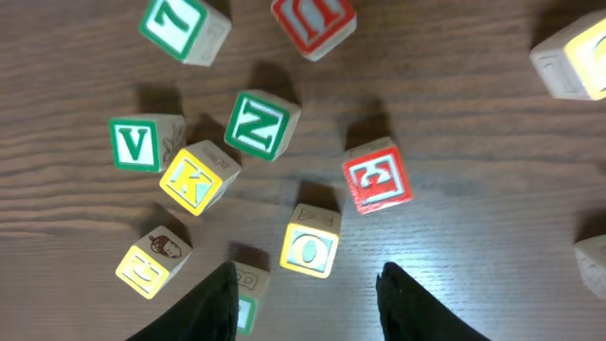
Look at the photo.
Q1. The yellow block at (x=190, y=183) vs. the red-framed cube at (x=373, y=166) — which is nearer the gripper?
A1. the red-framed cube

